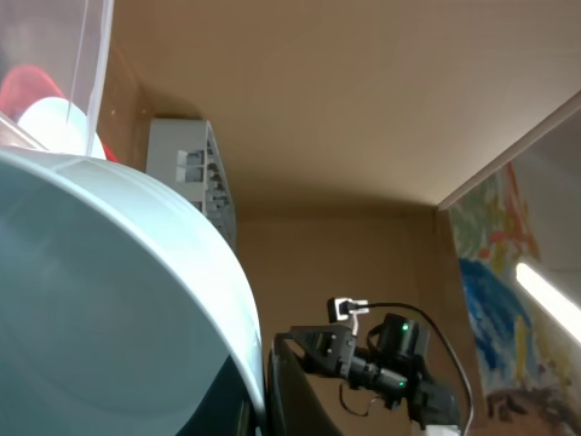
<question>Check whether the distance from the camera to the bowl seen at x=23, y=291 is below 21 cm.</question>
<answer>Yes.</answer>
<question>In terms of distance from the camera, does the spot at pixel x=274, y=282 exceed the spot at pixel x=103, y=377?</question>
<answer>Yes.</answer>
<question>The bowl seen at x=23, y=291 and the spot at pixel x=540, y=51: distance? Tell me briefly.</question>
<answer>approx 70.0 cm</answer>
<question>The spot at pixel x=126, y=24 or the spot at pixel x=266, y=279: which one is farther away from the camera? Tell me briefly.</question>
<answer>It would be the spot at pixel x=266, y=279.</answer>
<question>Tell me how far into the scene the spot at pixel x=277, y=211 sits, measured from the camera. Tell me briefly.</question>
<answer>115.9 cm, roughly.</answer>
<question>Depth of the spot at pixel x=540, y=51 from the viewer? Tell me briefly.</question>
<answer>I'd estimate 58.7 cm.</answer>
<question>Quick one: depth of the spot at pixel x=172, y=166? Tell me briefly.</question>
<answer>Looks like 64.8 cm.</answer>
